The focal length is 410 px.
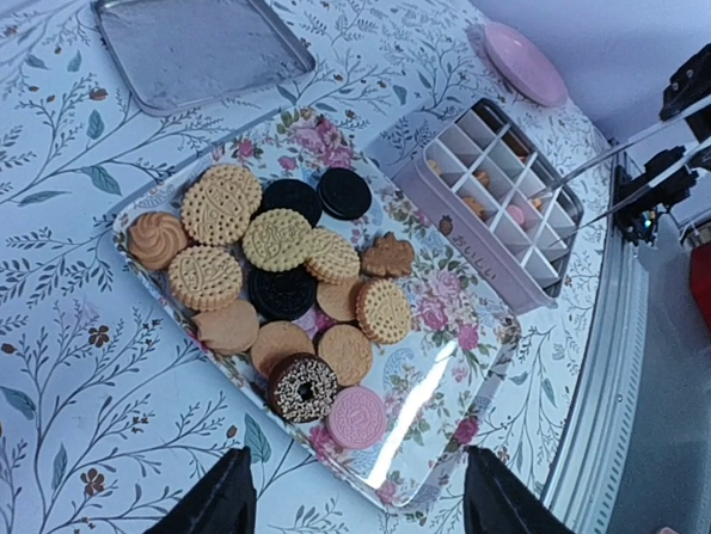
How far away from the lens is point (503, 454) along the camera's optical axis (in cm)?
31.4

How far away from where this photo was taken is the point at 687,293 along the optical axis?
26.00 inches

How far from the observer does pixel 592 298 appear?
0.46m

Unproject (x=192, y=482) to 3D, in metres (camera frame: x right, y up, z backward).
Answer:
(-0.098, -0.130, -0.210)

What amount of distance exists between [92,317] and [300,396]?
14.2cm

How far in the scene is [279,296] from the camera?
0.868ft

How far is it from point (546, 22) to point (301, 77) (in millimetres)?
611

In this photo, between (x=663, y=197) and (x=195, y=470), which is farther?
(x=663, y=197)

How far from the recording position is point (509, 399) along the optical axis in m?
0.34

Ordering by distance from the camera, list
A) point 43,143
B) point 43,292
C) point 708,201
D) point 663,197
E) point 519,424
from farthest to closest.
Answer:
point 708,201
point 663,197
point 519,424
point 43,143
point 43,292

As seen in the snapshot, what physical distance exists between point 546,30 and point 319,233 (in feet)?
2.40

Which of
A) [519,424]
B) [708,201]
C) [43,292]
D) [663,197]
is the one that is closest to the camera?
[43,292]

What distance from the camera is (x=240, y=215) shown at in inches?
10.44

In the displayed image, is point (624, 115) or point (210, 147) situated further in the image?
point (624, 115)

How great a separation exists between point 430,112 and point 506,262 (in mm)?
216

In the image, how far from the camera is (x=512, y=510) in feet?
0.21

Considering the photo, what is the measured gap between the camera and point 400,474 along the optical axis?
10.54 inches

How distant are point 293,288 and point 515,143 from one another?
1.060 feet

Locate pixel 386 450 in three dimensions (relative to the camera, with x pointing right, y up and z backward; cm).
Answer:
(2.2, -13.1, -27.0)

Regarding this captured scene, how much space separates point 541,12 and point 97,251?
0.86m

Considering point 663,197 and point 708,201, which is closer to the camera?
point 663,197

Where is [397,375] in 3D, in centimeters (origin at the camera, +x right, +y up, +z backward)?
(3.1, -8.1, -29.7)

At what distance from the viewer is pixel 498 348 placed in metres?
0.35
